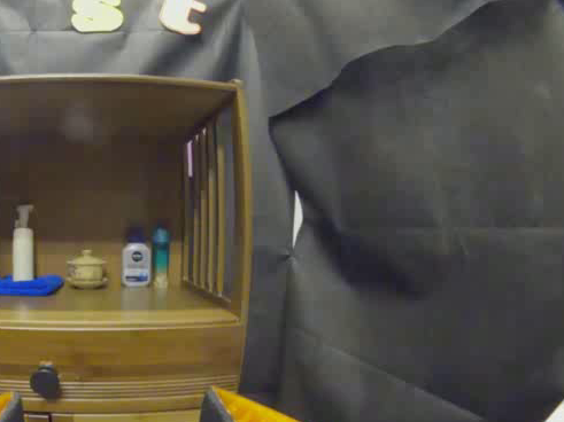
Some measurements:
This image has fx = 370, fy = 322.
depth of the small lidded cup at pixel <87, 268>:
635 mm
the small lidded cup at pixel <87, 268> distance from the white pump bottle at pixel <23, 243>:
152 mm
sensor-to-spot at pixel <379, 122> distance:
857 mm
